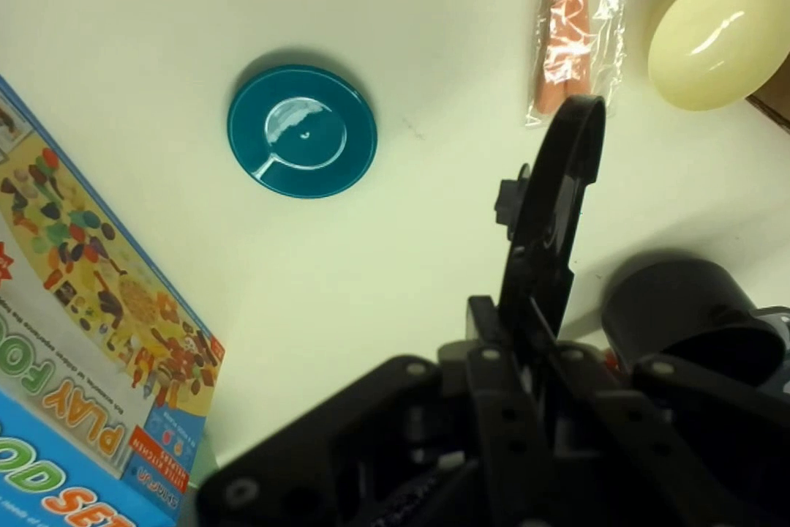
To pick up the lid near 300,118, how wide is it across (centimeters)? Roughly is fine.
10 centimetres
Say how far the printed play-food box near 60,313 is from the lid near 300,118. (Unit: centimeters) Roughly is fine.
19 centimetres
